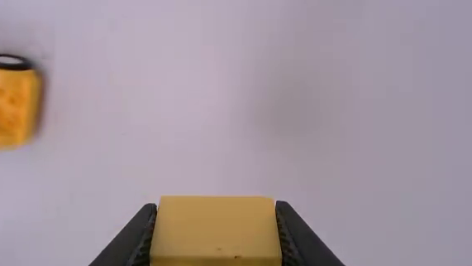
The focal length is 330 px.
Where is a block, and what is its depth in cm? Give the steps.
Position in the image: (216, 245)
Edges: (151, 246), (279, 246)
Apparent span = 279 - 151 = 128 px
Real span ≈ 3.0 cm
Distance = focal length · real span / apparent span = 330 · 3.0 / 128 = 7.7 cm
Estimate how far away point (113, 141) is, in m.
0.224
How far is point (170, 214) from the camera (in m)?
0.084
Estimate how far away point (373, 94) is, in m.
0.181
